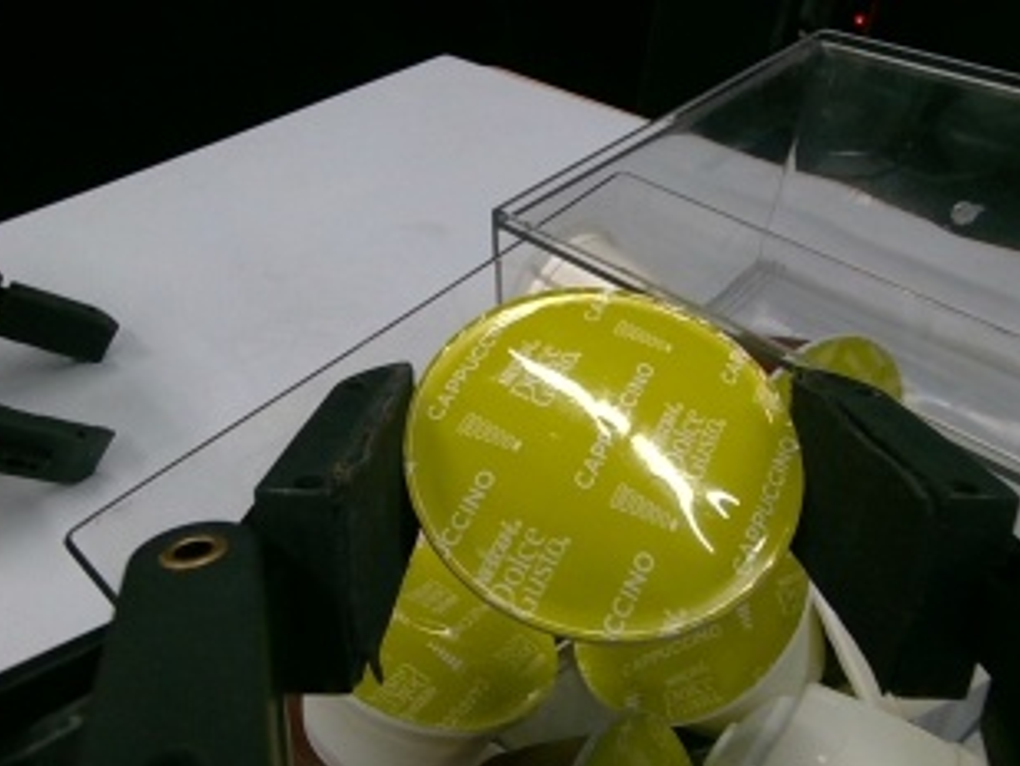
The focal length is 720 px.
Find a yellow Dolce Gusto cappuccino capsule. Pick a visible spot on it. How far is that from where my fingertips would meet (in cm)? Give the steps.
Where the fingertips would meet: at (599, 450), depth ≈ 11.2 cm
Yellow Dolce Gusto cappuccino capsule: at (605, 460), depth ≈ 8.3 cm
Forward = object depth − fingertip depth = 8.3 − 11.2 = -2.9 cm
Right of the fingertips ≈ -0.2 cm
Down from the fingertips ≈ -0.1 cm
Total distance = √(forward² + right² + down²) = √((-2.9)² + (-0.2)² + (-0.1)²) = 2.9 cm
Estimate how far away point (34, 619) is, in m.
0.222
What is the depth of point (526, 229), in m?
0.179
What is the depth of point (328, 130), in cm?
46.0
